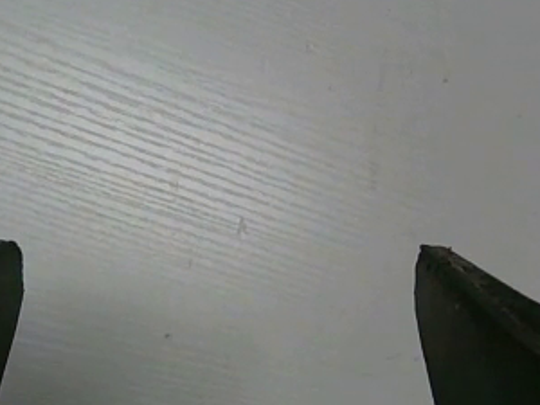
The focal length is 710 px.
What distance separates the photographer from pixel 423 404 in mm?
313

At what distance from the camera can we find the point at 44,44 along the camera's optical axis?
0.866 ft

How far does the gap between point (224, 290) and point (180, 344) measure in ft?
0.09

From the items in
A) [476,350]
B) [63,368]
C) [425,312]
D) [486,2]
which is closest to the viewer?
[476,350]

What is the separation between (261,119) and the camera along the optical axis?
11.57 inches

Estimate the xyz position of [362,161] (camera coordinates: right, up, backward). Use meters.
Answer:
(0.040, 0.018, -0.309)

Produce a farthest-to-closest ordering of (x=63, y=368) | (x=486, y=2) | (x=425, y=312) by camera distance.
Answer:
(x=486, y=2)
(x=63, y=368)
(x=425, y=312)

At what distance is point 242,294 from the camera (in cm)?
28.6

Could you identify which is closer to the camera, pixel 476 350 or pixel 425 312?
pixel 476 350

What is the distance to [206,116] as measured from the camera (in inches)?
11.24

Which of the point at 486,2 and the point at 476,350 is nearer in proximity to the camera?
the point at 476,350

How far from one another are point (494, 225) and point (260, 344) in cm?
12.5

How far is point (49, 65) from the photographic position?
0.868ft

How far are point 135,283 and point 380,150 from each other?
0.12 m

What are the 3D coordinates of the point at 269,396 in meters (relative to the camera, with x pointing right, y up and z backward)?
(-0.001, -0.078, -0.288)

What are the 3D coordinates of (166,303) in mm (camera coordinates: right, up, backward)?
(-40, -39, -275)

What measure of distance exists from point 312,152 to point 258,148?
0.080ft

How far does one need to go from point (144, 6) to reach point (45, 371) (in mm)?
146

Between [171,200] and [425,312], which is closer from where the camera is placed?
[425,312]

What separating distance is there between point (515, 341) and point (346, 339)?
0.21 meters

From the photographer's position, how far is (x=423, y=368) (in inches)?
12.34

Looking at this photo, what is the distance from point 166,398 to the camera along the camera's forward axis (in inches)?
10.76

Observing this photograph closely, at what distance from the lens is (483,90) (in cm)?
33.4
